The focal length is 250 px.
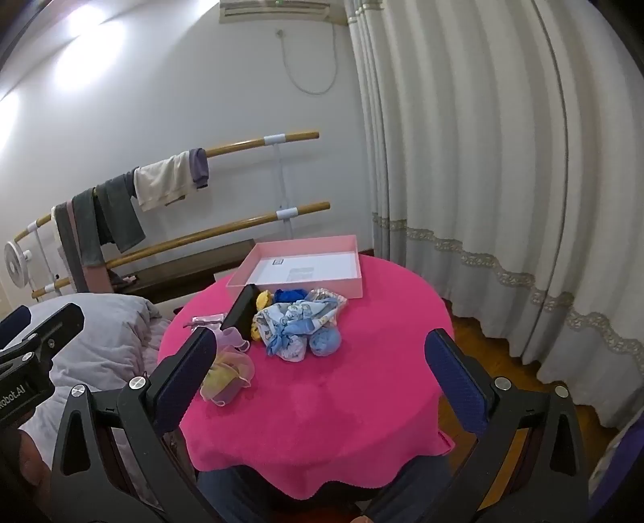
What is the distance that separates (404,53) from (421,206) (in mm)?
993

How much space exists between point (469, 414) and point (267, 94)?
1.960 meters

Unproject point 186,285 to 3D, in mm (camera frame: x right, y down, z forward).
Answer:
(-896, 171, 1505)

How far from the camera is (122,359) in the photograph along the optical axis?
1.558 ft

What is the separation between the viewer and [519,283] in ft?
3.015

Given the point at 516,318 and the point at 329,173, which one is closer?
the point at 516,318

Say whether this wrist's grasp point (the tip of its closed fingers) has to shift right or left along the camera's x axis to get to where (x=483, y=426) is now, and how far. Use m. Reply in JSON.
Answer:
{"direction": "right", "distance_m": 0.053}

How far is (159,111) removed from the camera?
4.070ft

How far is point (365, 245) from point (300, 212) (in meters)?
0.979

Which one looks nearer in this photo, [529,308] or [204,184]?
[529,308]

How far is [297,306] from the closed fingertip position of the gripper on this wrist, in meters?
0.261

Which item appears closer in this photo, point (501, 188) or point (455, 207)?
point (501, 188)

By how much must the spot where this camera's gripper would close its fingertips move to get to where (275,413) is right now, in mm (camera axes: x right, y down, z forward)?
(-61, 174, 161)

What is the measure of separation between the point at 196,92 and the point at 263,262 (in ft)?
4.904

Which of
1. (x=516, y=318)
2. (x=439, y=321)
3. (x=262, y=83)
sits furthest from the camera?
(x=262, y=83)

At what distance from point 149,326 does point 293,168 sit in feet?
4.991

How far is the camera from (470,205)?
1079 mm

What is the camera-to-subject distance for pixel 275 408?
0.297 m

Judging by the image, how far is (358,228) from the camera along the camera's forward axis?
2266 millimetres

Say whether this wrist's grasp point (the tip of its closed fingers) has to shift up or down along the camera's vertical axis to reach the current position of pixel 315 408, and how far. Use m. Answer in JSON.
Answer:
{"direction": "down", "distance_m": 0.166}

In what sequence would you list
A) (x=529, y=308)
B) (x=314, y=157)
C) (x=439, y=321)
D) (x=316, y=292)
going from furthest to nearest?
(x=314, y=157) → (x=529, y=308) → (x=316, y=292) → (x=439, y=321)

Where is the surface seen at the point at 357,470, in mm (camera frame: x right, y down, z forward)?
(46, 259, 221)

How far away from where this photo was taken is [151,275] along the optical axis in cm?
151.8

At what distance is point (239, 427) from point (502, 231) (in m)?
1.266

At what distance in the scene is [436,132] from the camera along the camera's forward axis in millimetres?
1088

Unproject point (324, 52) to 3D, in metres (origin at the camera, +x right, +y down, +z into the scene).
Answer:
(0.041, -1.660, 1.469)

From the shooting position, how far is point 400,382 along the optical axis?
1.032 feet
